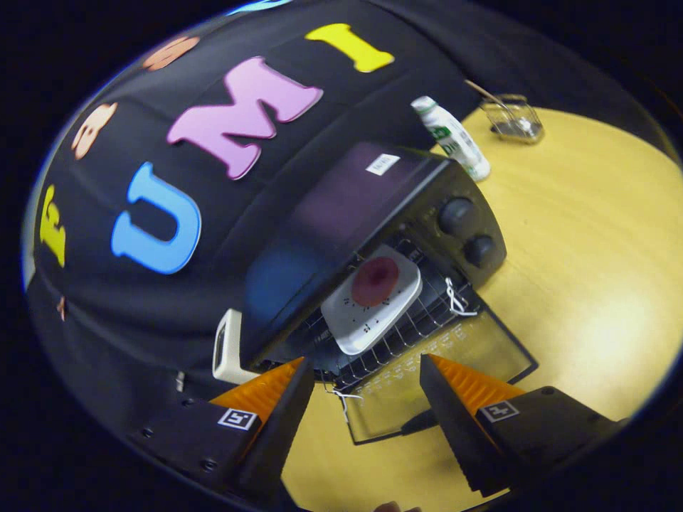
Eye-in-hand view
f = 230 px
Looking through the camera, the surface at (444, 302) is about 24.2 cm away.
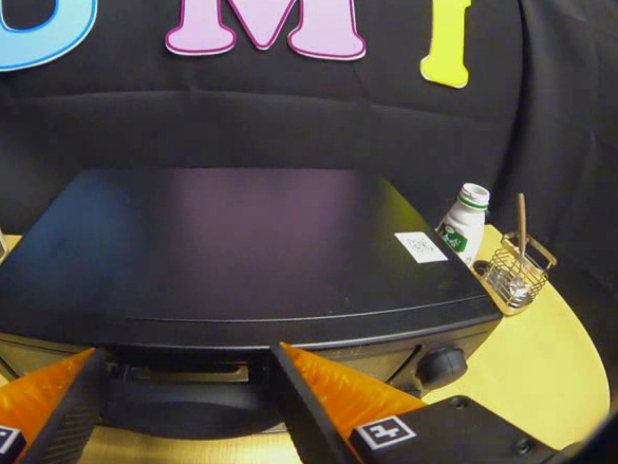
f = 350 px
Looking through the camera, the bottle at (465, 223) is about 39.0 cm away.
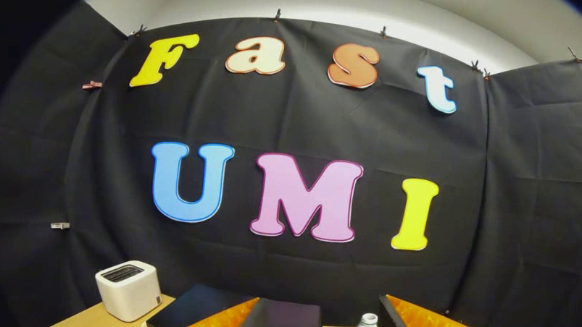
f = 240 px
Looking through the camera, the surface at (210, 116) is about 82.8 cm away.
